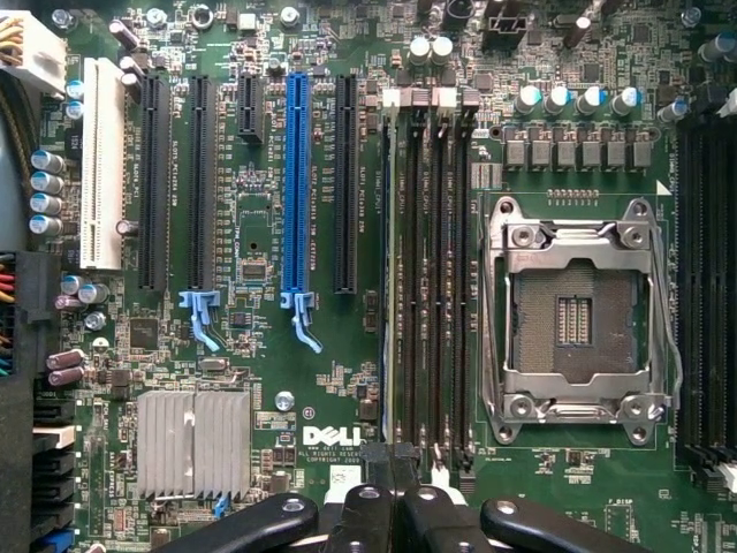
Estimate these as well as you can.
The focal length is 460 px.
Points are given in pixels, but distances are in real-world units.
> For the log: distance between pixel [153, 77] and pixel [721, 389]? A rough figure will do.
269 mm
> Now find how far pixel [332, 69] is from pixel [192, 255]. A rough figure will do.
They're about 100 mm apart.
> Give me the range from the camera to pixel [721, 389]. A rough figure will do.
Roughly 186 mm from the viewpoint.
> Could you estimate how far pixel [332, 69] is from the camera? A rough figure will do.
Somewhere near 196 mm.
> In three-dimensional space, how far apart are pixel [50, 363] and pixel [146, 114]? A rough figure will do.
About 110 mm, straight-line.
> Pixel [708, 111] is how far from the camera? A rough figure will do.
It's roughly 179 mm from the lens.
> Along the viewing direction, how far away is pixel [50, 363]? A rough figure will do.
It's about 184 mm away.
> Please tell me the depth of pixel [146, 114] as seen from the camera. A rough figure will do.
Somewhere near 187 mm.
